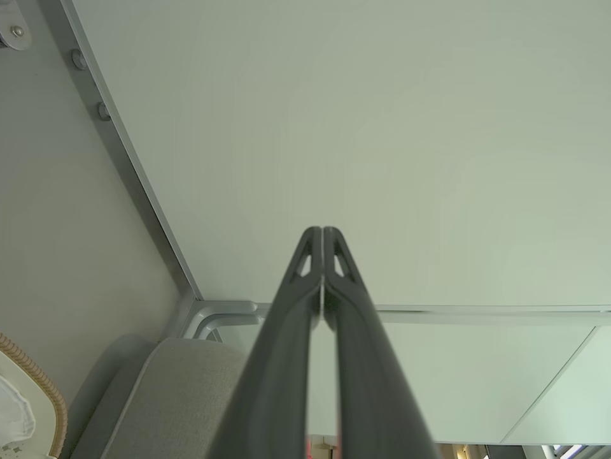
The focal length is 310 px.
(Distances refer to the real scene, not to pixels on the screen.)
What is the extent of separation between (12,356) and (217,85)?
46.5cm

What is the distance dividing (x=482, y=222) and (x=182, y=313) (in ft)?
2.77

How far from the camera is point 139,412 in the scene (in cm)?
56.7

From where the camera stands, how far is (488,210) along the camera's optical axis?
0.62m

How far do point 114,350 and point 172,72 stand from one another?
577 mm

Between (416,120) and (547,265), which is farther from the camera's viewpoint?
(547,265)

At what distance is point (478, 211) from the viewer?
627 millimetres

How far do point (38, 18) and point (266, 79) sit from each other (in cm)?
39.3

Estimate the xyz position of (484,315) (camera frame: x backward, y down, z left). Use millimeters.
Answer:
(-827, 234, -486)

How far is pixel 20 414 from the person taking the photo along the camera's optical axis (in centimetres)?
37.3

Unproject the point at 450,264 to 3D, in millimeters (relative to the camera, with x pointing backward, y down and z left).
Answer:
(-729, 84, -348)

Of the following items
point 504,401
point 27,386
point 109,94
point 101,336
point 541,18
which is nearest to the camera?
point 27,386

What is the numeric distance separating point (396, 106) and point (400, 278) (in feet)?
1.41

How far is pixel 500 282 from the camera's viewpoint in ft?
2.45

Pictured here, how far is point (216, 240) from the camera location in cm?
75.2

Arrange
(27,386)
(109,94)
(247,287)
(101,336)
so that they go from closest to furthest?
(27,386), (109,94), (101,336), (247,287)

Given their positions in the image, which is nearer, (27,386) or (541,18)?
(27,386)

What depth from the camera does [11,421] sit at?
37.0 cm

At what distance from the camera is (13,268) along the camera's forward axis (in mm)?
461

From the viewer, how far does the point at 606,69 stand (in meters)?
0.43

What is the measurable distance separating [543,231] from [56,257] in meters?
0.95

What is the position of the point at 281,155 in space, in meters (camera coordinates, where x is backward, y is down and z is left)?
(-0.595, -0.144, 0.045)

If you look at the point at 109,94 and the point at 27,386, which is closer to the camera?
the point at 27,386
